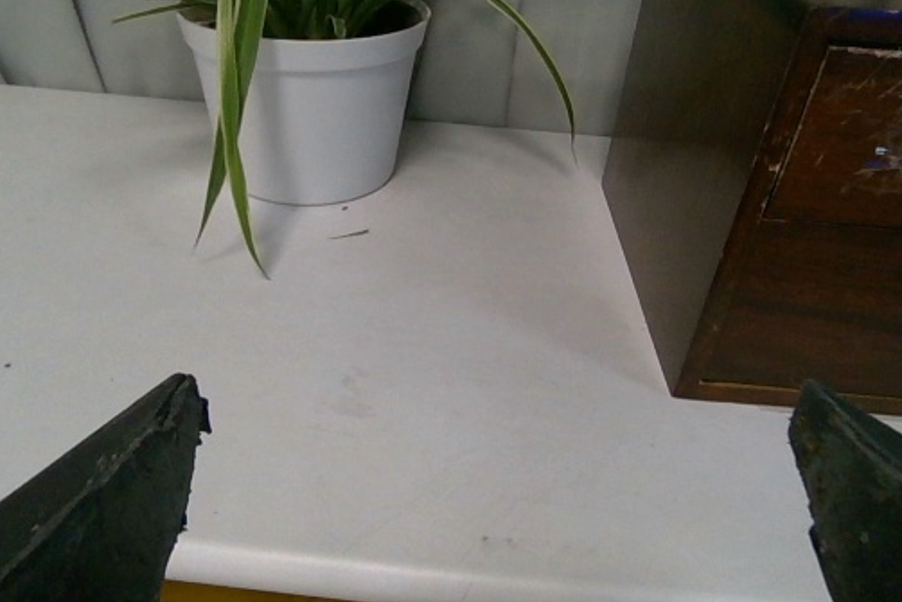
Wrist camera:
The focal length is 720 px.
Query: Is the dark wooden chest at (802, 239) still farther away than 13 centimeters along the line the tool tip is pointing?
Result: yes
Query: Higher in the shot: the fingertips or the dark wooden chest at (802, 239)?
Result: the dark wooden chest at (802, 239)
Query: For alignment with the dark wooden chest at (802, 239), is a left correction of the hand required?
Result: no
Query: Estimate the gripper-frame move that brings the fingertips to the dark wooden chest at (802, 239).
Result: 16.3 centimeters to the right, then 8.4 centimeters down, then 21.0 centimeters forward
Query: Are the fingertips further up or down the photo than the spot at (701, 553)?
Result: up
